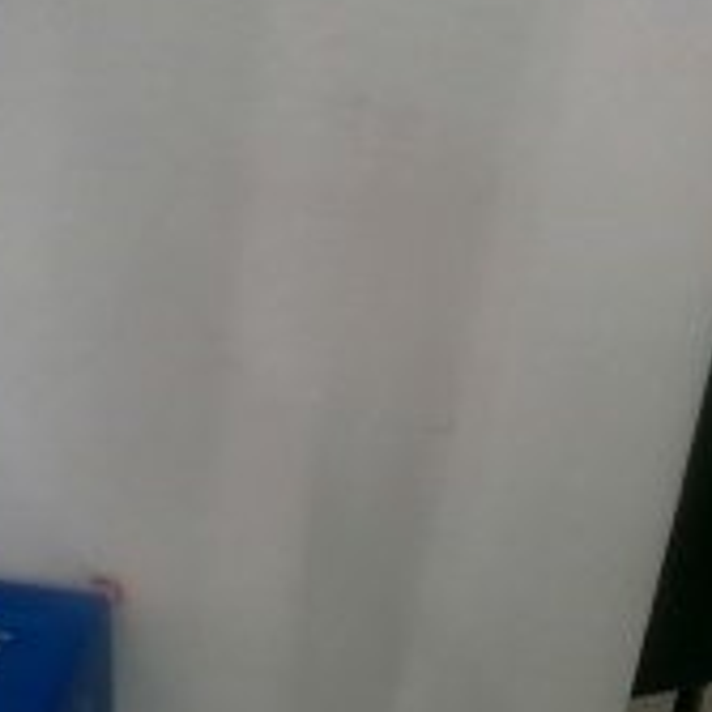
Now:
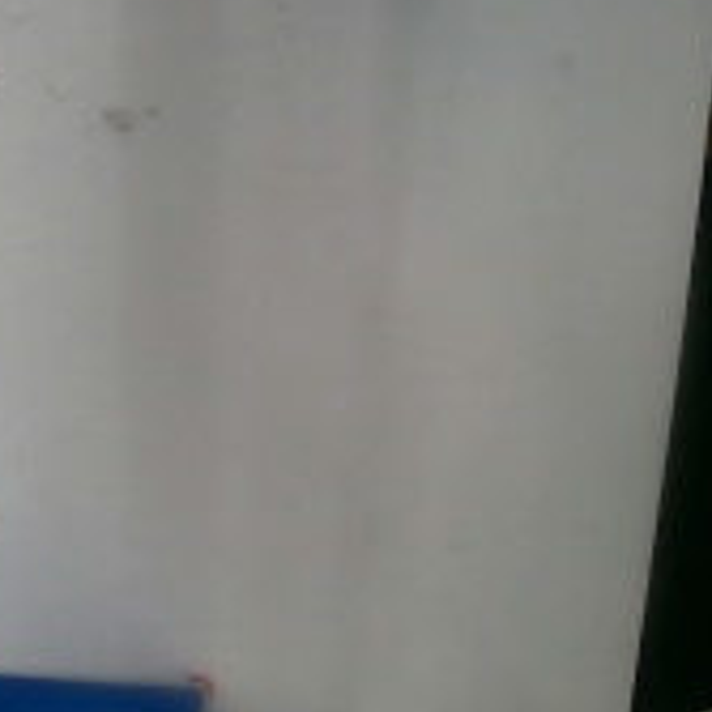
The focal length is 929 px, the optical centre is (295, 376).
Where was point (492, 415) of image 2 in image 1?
[502, 260]
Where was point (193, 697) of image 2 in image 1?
[98, 604]
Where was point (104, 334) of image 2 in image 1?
[3, 116]
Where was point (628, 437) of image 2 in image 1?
[676, 301]
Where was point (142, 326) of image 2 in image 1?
[54, 107]
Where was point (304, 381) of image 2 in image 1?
[261, 197]
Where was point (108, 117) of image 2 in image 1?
out of view
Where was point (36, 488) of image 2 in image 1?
out of view
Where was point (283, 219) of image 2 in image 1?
out of view
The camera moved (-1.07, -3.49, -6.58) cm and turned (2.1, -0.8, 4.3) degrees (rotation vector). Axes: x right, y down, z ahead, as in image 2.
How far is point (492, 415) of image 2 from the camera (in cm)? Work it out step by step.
Match in image 1: (502, 260)
Lens distortion: small
With the camera's turn undone = (502, 260) rotated by (-2.1, 0.8, -4.3) degrees = (507, 278)
Parallax in y = 278 - 415 = -137 px
Pixels from centre = 278 - 376 = -98 px
Depth = (focal length * move down - pixels from centre * move ahead) / parallax = (929 * (-3.49) - (-98) * (-6.58)) / (-137) = (-3242.21 - 644.84) / (-137) = -3887.05 / (-137) = 28.4 cm
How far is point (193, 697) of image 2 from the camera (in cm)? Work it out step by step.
Match in image 1: (98, 604)
Lens distortion: small
With the camera's turn undone = (98, 604) rotated by (-2.1, 0.8, -4.3) degrees = (129, 654)
Parallax in x = 129 - 193 = -64 px
Pixels from centre = 129 - 295 = -166 px
Depth = (focal length * move right - pixels from centre * move ahead) / parallax = (929 * (-1.07) - (-166) * (-6.58)) / (-64) = (-994.03 - 1092.28) / (-64) = -2086.31 / (-64) = 32.6 cm
